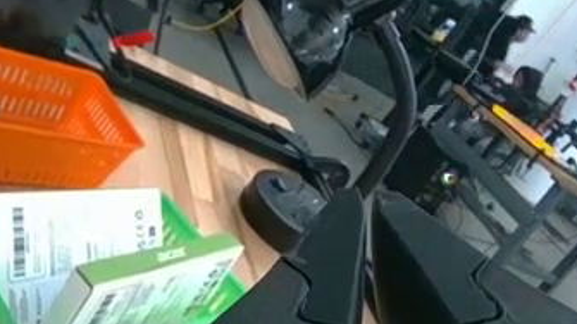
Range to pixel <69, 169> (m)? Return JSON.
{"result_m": 0.44}
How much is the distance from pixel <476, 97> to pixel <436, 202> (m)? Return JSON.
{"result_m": 0.74}
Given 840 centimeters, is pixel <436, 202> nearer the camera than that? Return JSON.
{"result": true}
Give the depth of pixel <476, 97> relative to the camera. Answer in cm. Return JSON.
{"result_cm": 358}
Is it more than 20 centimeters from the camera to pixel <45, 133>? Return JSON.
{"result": true}
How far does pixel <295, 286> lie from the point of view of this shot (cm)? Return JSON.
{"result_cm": 7}
